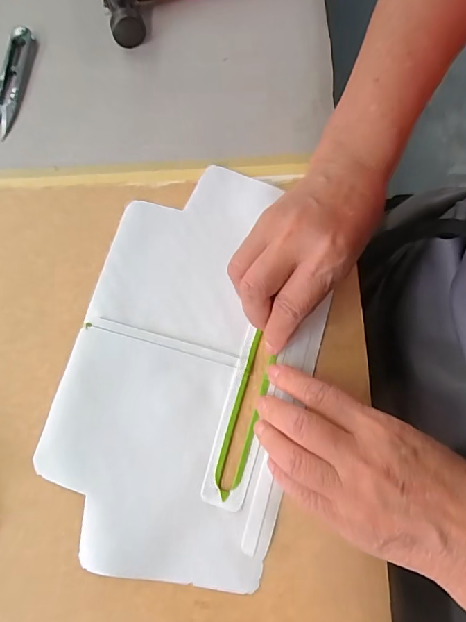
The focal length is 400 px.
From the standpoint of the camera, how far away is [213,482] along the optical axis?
281 mm

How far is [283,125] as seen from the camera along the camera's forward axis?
338 millimetres

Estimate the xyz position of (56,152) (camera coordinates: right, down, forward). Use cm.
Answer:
(-14.8, -13.2, 33.4)

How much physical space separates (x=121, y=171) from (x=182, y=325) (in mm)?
138

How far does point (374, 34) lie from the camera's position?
273 millimetres

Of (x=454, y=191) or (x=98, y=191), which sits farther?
(x=454, y=191)

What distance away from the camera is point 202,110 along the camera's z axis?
344 mm

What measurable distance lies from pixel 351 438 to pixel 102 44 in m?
0.376

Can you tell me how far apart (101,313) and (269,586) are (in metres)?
0.220

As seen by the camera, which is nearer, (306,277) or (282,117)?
(306,277)

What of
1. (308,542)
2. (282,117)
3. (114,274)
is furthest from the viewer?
(282,117)

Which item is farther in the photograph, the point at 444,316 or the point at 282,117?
the point at 282,117

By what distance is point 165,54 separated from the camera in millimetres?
347

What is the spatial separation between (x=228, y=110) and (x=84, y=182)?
0.136 meters

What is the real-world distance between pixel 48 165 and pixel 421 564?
0.377m

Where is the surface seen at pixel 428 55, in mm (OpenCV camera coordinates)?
(128, -168, 266)

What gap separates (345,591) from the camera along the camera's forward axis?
0.267 m

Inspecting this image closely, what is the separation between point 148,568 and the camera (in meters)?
0.271

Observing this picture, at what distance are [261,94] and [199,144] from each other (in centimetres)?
7.3

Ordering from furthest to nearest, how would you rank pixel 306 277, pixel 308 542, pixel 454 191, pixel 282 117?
pixel 454 191
pixel 282 117
pixel 308 542
pixel 306 277

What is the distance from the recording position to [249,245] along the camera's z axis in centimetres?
27.0

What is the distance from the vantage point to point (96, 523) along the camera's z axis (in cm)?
27.4

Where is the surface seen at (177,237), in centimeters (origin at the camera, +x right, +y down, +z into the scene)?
(-4.3, -5.7, 31.6)
